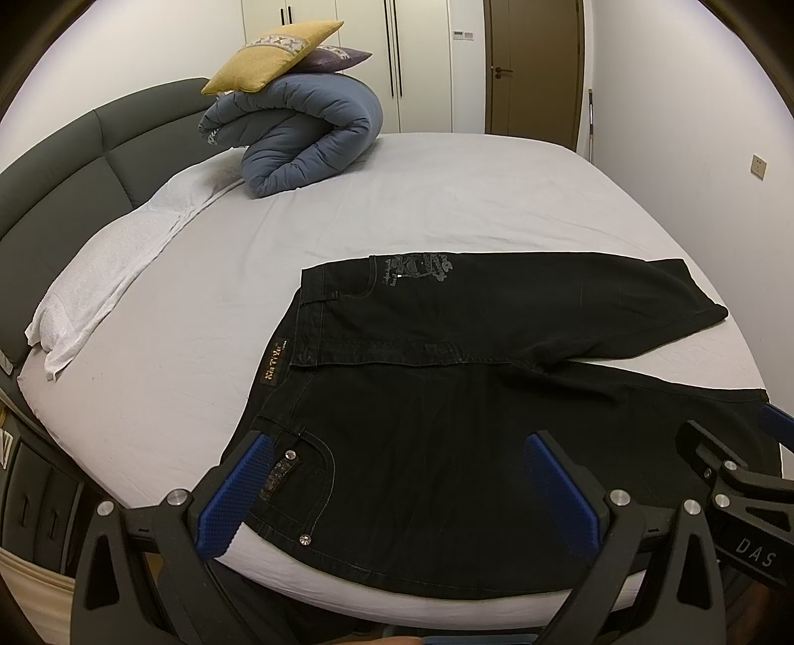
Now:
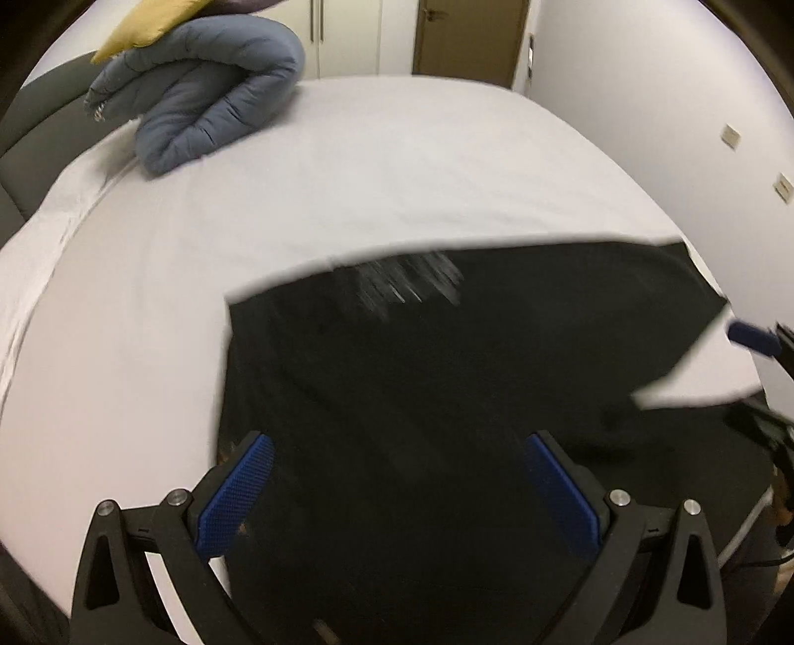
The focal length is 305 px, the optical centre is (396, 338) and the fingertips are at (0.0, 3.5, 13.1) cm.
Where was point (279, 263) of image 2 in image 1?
[339, 258]
